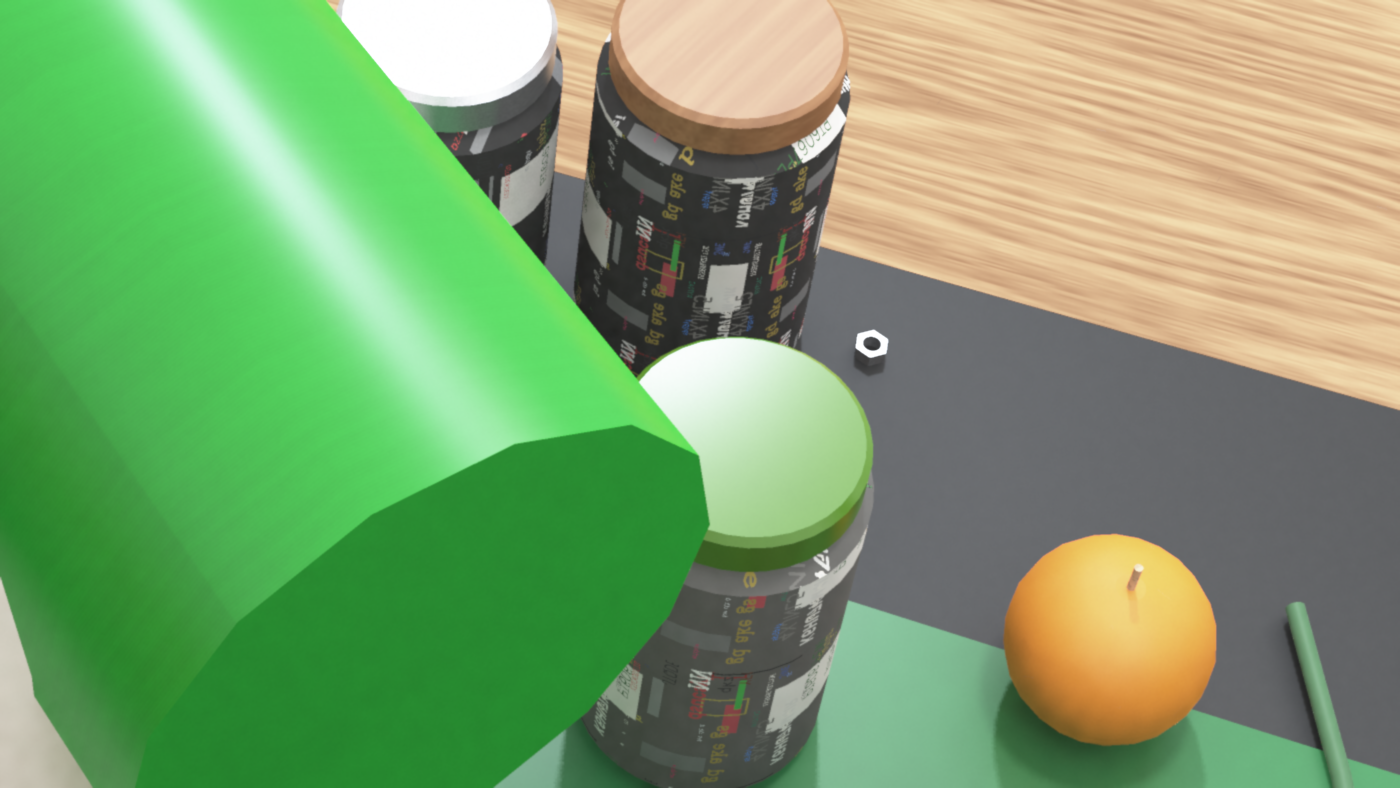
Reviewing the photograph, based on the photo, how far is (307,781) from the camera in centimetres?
39.2

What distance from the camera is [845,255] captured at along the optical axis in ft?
3.13

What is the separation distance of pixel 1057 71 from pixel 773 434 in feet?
4.75

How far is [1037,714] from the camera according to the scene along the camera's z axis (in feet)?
2.74

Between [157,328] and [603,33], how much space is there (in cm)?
177.7

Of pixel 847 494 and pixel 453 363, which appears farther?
pixel 847 494

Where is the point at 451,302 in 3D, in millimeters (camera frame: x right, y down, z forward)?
(-32, -12, 375)

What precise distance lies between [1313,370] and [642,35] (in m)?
1.26

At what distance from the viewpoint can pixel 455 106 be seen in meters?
0.81

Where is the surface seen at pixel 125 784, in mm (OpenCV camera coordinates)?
(-73, 49, 366)

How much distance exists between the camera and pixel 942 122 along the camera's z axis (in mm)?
2108

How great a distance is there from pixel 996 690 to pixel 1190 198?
1.28 metres

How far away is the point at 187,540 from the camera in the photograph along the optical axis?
356mm

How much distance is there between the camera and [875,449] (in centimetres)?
91.0

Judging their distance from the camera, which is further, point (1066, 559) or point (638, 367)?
point (638, 367)

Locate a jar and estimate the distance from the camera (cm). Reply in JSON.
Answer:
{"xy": [749, 568], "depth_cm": 73.3}

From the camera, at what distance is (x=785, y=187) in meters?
0.83
